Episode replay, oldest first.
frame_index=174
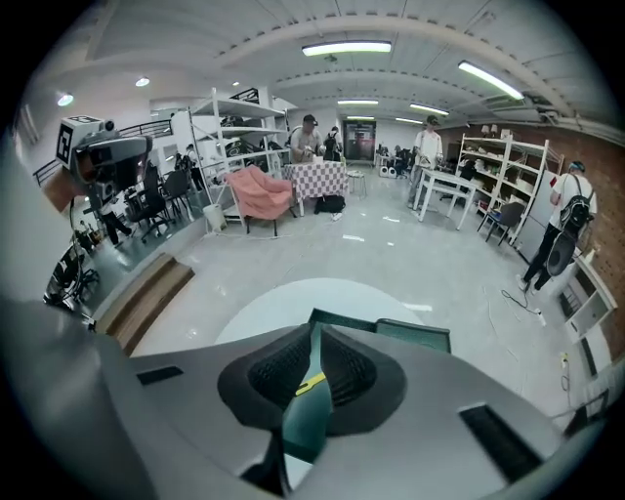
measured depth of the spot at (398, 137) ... 15.5 ft
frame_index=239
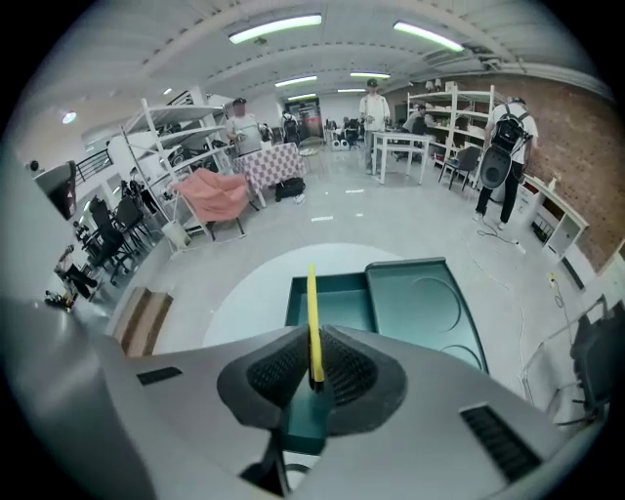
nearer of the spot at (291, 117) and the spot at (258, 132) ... The spot at (258, 132)
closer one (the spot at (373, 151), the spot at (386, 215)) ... The spot at (386, 215)
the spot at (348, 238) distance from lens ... 5.1 ft
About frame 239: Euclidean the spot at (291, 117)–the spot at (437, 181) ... 13.3 ft
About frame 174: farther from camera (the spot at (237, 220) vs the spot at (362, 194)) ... The spot at (362, 194)
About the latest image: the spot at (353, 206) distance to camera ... 6.6 ft
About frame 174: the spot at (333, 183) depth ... 8.0 ft
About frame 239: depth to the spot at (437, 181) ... 8.0 ft
